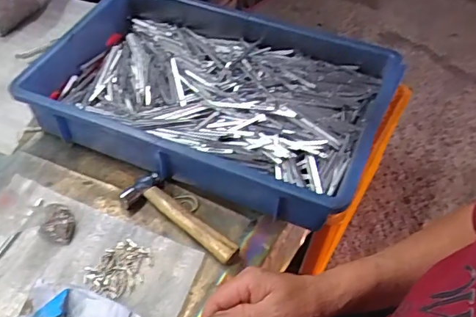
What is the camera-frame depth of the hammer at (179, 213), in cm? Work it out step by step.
Edge pixels: (136, 181), (228, 263)
Actual size across the line of sight ≈ 14.4 cm
Apparent size = √((228 - 136)² + (263 - 181)²) = 123 px
Focal length ≈ 450 px
Distance = focal length · actual size / apparent size = 450 · 14.4 / 123 = 52.7 cm
